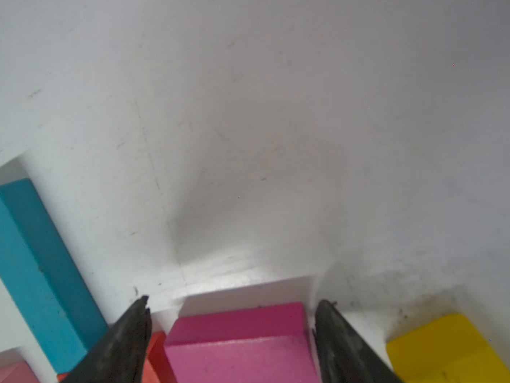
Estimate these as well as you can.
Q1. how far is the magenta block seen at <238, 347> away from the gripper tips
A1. 12 millimetres.

